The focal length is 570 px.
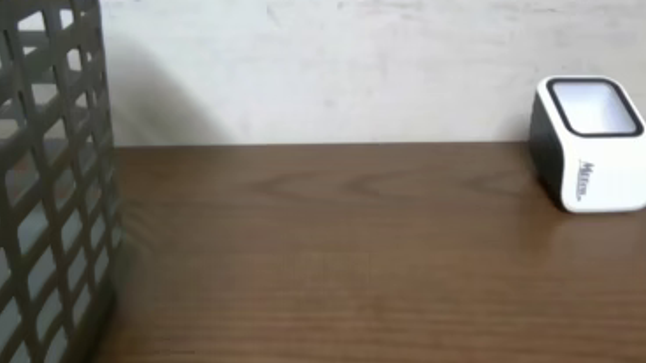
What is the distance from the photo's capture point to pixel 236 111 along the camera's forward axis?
2.034ft

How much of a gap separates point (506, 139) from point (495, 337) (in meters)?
0.345

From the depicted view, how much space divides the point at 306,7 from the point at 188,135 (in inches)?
7.25

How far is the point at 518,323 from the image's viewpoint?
35.0 centimetres

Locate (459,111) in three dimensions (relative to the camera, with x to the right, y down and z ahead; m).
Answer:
(0.149, -0.076, 0.618)

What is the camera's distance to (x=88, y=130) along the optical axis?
32.1cm

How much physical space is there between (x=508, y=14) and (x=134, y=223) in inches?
15.93

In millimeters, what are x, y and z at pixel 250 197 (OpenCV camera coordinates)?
(-62, 15, 510)

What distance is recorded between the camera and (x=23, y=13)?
0.243m

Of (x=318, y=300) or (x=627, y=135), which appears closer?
(x=318, y=300)

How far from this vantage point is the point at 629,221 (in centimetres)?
45.8

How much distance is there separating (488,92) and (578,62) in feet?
0.325

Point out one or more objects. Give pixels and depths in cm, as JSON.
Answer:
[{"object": "scanner", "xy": [595, 144], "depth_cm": 45.8}]

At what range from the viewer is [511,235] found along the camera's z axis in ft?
1.453

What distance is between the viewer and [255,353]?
33.6 centimetres

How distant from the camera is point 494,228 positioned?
1.482 ft

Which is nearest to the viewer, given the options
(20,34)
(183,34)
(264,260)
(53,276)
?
(20,34)

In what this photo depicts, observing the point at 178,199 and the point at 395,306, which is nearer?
the point at 395,306
